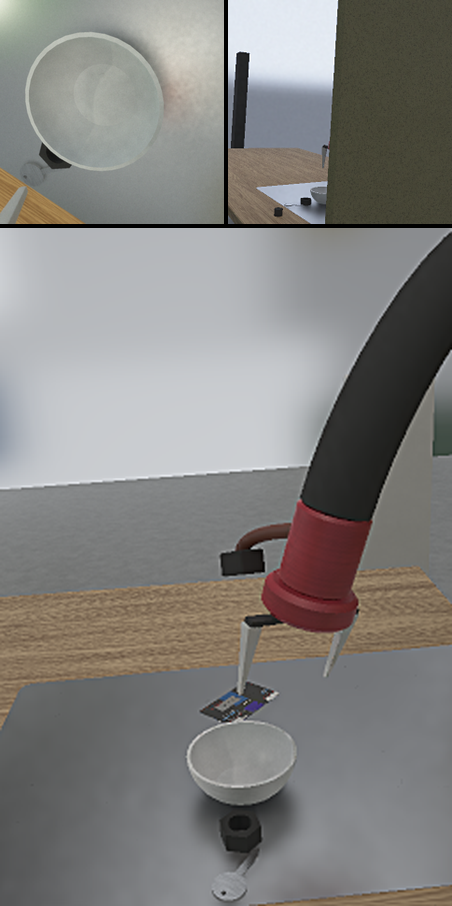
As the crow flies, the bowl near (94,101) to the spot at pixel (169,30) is 85 millimeters.
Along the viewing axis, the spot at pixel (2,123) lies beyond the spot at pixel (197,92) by 54 millimeters.
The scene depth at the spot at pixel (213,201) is 209 millimeters.
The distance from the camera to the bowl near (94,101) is 202 millimeters.
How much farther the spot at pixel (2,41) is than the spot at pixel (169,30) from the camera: 35 millimeters.
